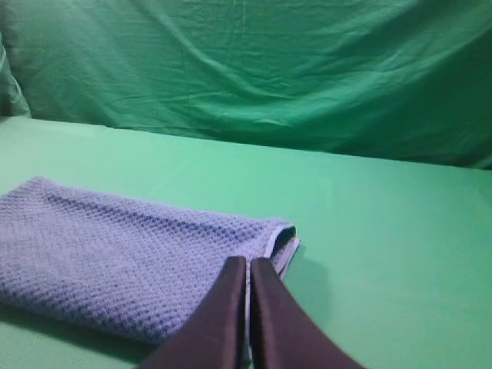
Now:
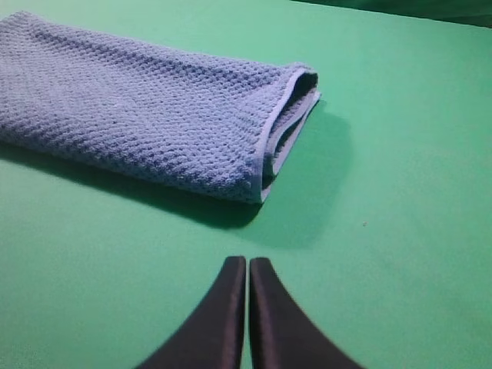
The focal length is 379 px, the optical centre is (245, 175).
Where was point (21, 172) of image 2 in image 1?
[28, 338]
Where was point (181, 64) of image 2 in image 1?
[176, 221]
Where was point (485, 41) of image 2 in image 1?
[441, 179]
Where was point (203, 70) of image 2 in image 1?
[195, 226]
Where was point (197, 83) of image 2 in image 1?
[190, 238]
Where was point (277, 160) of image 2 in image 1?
hidden
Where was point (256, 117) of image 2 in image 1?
hidden
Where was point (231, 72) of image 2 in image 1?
[219, 228]
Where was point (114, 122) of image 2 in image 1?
[116, 285]
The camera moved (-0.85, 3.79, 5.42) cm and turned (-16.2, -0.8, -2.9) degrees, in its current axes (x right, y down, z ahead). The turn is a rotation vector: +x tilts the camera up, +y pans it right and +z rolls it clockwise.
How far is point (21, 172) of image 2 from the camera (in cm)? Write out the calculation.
In image 1: (28, 338)
Lens distortion: small
With the camera's turn undone = (28, 338) rotated by (16.2, 0.8, 2.9) degrees = (45, 211)
Disparity in y = 211 - 172 = 39 px
Pixels from centre = 211 - 175 = 36 px
Depth = (focal length · move down - pixels from centre · move ahead) / disparity = (379 · 3.79 - 36 · 5.42) / 39 = (1436.41 - 195.12) / 39 = 1241.29 / 39 = 31.8 cm
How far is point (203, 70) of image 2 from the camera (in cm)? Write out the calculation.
In image 1: (195, 226)
Lens distortion: small
With the camera's turn undone = (195, 226) rotated by (16.2, 0.8, 2.9) degrees = (200, 116)
Disparity in y = 116 - 70 = 46 px
Pixels from centre = 116 - 175 = -59 px
Depth = (focal length · move down - pixels from centre · move ahead) / disparity = (379 · 3.79 - (-59) · 5.42) / 46 = (1436.41 - (-319.78)) / 46 = 1756.19 / 46 = 38.2 cm
